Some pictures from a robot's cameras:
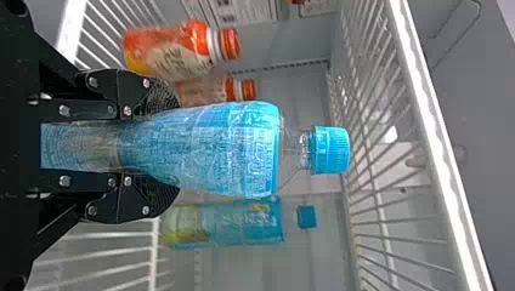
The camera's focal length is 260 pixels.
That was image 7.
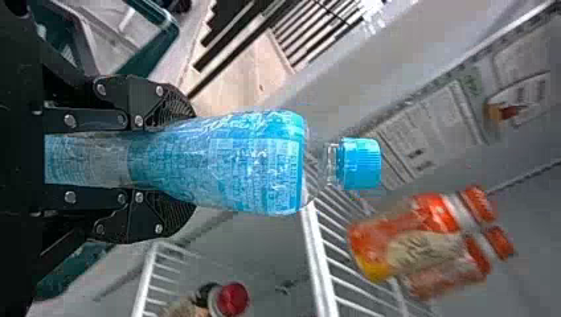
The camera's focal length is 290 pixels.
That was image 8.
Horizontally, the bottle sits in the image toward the right.
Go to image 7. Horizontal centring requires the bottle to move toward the right.
